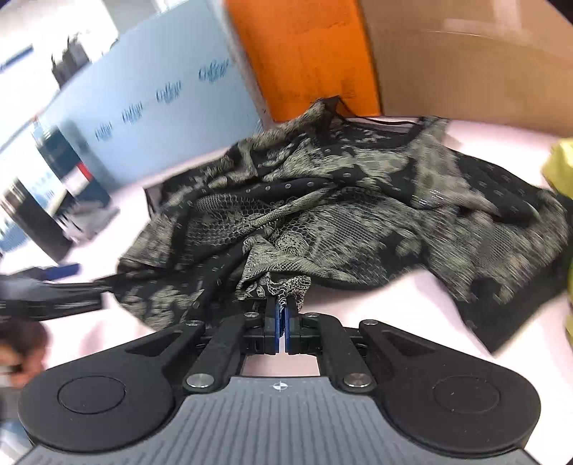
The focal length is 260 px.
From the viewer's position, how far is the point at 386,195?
22.5cm

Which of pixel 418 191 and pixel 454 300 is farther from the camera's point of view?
pixel 418 191

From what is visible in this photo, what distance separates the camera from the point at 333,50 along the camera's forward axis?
291mm

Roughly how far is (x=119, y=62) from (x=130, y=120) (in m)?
0.113

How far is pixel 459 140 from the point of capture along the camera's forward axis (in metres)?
0.281

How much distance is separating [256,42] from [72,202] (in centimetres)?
47.0

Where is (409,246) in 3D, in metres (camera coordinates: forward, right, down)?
(0.201, 0.103, 0.006)

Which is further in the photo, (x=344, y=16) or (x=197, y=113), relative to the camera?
(x=197, y=113)

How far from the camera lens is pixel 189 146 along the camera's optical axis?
1.418 feet

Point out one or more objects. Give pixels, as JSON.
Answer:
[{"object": "black lace-print garment", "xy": [344, 222]}]

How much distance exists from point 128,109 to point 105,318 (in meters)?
0.345

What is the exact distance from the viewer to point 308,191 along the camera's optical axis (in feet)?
0.790

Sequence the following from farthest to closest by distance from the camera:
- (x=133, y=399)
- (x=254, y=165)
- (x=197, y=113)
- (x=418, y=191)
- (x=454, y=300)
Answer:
(x=197, y=113)
(x=254, y=165)
(x=418, y=191)
(x=454, y=300)
(x=133, y=399)

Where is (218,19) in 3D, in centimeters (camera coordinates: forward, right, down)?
(26.5, -8.7, -30.1)

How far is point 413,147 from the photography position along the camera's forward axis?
0.262m

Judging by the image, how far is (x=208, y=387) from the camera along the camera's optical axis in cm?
5.3

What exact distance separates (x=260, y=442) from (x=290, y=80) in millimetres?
419

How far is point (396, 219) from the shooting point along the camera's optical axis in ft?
0.697
